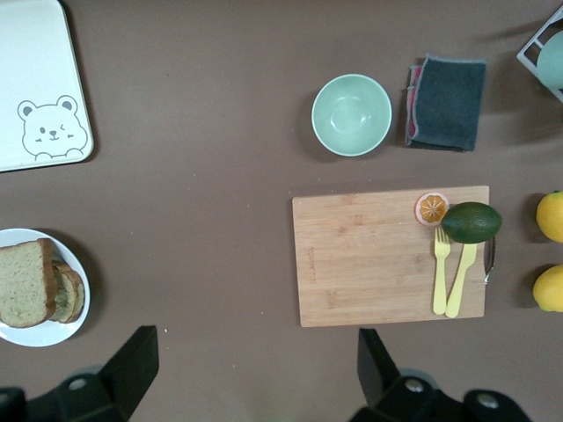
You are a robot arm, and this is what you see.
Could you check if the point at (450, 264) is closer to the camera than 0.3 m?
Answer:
No.
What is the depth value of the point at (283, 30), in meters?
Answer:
0.544
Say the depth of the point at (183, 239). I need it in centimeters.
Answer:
61.2
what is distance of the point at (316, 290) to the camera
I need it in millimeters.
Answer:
606
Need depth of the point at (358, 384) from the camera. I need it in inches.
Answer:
25.5
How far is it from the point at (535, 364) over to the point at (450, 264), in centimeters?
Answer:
26.6
